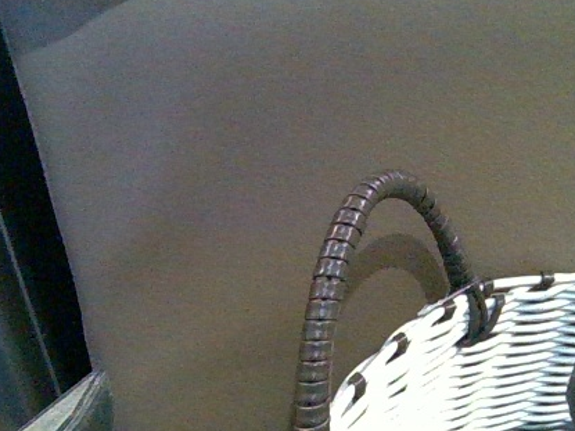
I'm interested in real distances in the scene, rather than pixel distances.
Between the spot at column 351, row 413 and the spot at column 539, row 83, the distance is 7 inches.
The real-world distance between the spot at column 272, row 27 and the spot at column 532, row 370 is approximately 9 inches.
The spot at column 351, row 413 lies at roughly 8 inches from the camera.
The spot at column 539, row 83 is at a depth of 10 inches.
